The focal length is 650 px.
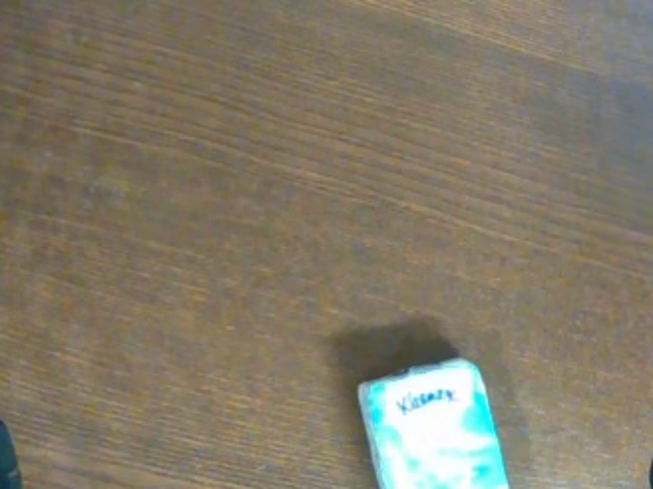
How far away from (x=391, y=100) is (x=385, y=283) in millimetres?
96

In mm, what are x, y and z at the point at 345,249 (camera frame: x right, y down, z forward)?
(9, 2, 318)

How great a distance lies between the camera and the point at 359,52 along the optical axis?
33.7 centimetres

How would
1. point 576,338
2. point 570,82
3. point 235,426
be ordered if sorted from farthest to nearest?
1. point 570,82
2. point 576,338
3. point 235,426

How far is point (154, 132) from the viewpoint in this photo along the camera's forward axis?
0.318 metres

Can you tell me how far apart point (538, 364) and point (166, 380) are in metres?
0.178

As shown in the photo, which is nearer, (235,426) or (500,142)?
(235,426)

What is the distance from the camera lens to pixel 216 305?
30.7cm

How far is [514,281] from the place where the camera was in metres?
0.323

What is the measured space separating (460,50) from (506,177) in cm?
7.4

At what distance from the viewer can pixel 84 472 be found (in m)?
0.288

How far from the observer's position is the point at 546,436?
1.022 feet

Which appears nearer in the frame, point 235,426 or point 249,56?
point 235,426

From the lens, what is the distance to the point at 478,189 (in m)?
0.330

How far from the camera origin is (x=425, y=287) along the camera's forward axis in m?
0.318

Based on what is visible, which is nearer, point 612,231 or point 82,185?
point 82,185

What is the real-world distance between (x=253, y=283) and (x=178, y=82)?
0.108 meters

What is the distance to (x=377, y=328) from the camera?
31.2cm

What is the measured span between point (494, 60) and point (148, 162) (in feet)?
0.621

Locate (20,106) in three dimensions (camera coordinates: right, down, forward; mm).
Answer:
(-148, -67, 314)

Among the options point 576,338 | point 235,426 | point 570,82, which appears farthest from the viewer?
point 570,82

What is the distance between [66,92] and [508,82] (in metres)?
0.227

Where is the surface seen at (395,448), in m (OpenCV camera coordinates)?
(0.029, 0.087, 0.277)
